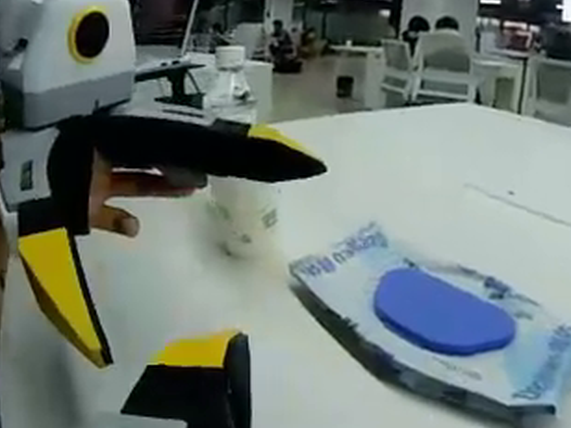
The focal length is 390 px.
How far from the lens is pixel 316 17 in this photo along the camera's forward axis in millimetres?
4932

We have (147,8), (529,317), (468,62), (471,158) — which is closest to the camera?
(529,317)

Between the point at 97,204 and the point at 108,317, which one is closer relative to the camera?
the point at 97,204

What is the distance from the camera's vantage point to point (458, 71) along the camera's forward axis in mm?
2551

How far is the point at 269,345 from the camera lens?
263mm

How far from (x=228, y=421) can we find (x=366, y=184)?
0.456 metres

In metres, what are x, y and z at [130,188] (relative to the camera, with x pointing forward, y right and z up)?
(0.233, -0.098, 0.012)

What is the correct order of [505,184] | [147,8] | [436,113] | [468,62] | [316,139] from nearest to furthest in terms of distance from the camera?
[505,184]
[316,139]
[147,8]
[436,113]
[468,62]

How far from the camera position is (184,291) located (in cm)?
31.9

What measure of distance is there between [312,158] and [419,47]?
9.597 ft

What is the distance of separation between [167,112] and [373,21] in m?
5.129

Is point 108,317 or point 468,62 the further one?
point 468,62

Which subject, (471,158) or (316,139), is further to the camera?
(316,139)

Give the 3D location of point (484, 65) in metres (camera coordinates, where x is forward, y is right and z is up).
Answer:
(2.905, 1.665, 1.284)

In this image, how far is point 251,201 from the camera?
1.054ft

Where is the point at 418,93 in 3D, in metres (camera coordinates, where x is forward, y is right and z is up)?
(2.796, 0.991, 0.925)

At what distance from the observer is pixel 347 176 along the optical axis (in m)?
0.532

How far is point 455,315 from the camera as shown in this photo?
0.813 ft

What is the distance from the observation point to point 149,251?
0.375 metres

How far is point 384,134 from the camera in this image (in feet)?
2.409

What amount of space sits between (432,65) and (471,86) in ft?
1.145

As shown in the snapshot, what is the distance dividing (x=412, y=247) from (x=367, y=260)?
0.057 m

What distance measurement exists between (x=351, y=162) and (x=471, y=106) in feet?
2.221
